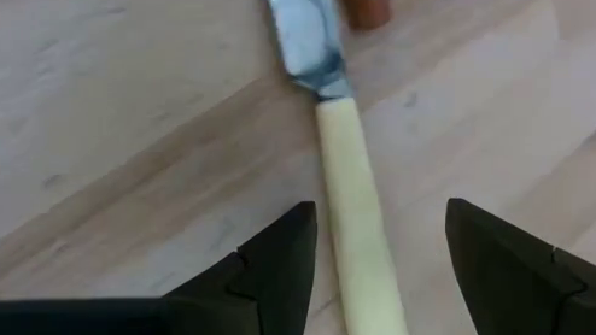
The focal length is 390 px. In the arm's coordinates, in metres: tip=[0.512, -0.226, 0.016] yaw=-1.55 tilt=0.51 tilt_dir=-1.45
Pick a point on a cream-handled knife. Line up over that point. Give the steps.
Cream-handled knife: pixel (357, 225)
Where the gripper would land: (369, 206)
Offset right in the image ≈ -0.004 m
Offset up in the image ≈ -0.005 m
Image right, in the arm's axes = (cos(yaw), sin(yaw)) = (cos(-1.55), sin(-1.55)) = (0.021, -1.000)
Image up, in the arm's axes = (-sin(yaw), cos(yaw)) = (1.000, 0.021)
Move = offset right × image right + offset up × image up = -0.004 × (0.021, -1.000) + (-0.005) × (1.000, 0.021) = (-0.005, 0.004) m
Goal = tip + move = (0.512, -0.226) + (-0.005, 0.004) = (0.507, -0.222) m
Length of the move = √((-0.005)² + 0.004²) = 0.006 m
Lined up to begin with (within 0.02 m)? 0.006 < 0.02, so yes
